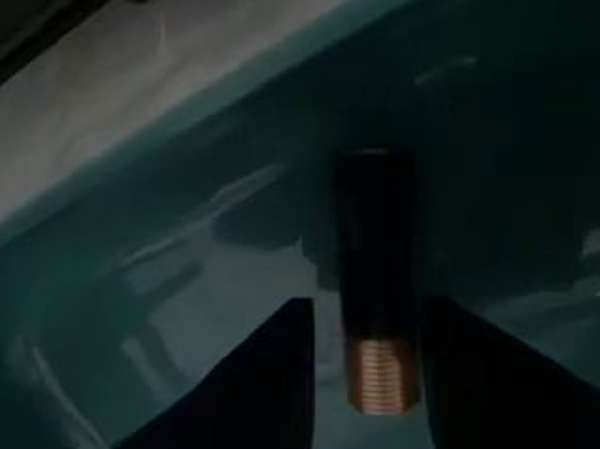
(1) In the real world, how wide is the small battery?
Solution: 1.2 centimetres
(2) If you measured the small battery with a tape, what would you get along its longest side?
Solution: 4.7 centimetres
